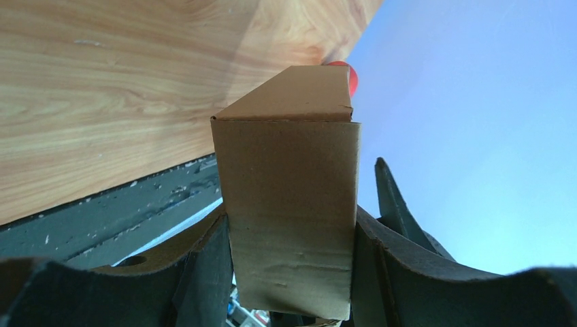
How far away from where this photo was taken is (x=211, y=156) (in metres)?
0.37

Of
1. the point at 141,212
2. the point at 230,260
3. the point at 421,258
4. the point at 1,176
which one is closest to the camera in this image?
the point at 421,258

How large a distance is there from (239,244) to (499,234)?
83.0 cm

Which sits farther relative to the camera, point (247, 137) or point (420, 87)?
point (420, 87)

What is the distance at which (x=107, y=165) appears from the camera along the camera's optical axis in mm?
216

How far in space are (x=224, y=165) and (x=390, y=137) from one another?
2.338ft

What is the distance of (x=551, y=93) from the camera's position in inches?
24.96

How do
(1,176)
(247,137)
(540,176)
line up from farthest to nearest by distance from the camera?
(540,176), (1,176), (247,137)

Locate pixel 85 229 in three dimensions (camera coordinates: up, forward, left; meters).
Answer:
(-0.052, 0.238, 0.170)

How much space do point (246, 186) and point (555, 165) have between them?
828 mm

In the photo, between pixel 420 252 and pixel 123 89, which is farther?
pixel 123 89

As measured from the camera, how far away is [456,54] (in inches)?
26.39

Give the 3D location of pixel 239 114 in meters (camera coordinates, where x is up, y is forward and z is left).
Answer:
(0.017, 0.097, 0.018)

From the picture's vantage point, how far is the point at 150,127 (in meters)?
0.23

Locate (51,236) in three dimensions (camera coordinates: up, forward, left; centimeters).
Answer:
(-5.0, 20.8, 17.4)

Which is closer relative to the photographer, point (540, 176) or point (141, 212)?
point (141, 212)

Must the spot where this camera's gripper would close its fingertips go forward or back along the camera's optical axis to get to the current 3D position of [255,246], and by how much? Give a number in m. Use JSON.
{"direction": "back", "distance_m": 0.031}

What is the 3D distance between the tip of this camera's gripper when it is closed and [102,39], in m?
0.13

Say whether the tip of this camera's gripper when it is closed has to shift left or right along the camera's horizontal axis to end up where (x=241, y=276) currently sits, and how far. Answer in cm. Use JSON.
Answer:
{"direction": "left", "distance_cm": 2.1}

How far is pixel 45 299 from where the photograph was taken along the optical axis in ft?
0.12

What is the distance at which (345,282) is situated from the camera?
0.12 m

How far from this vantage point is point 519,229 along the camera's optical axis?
71.7 cm

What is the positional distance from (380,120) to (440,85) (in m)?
0.16

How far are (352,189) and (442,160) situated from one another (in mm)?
723

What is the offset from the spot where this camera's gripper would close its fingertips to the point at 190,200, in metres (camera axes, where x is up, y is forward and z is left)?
(-0.028, 0.243, 0.137)

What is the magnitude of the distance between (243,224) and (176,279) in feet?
0.16

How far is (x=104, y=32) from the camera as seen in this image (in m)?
0.15
